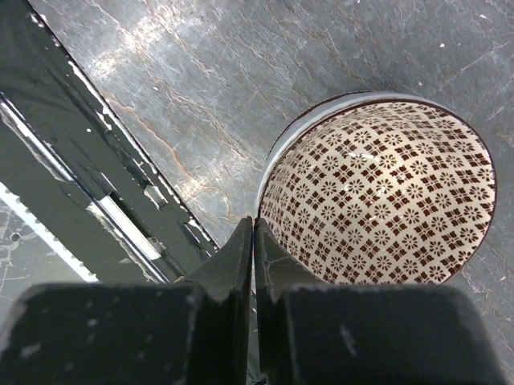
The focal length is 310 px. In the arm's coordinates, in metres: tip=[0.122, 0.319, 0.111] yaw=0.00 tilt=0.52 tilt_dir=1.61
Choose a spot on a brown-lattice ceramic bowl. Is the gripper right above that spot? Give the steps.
Brown-lattice ceramic bowl: at (377, 194)
Spot straight below the gripper: (257, 168)
Offset right in the image ~ 0.075 m
Offset up in the image ~ -0.001 m
Image right, in the arm's axes = (cos(yaw), sin(yaw)) = (cos(0.00), sin(0.00)) = (1.000, 0.000)
Image up, in the arm's axes = (-sin(yaw), cos(yaw)) = (0.000, 1.000)
Move = offset right * image right + offset up * image up = 0.075 * (1.000, 0.000) + (-0.001) * (0.000, 1.000) = (0.075, -0.001) m
Goal = tip + move = (0.122, 0.319) + (0.075, -0.001) = (0.197, 0.318) m
Distance to move = sqrt(0.075**2 + (-0.001)**2) = 0.075 m
Lined up (within 0.02 m)? 0.075 >= 0.02, so no
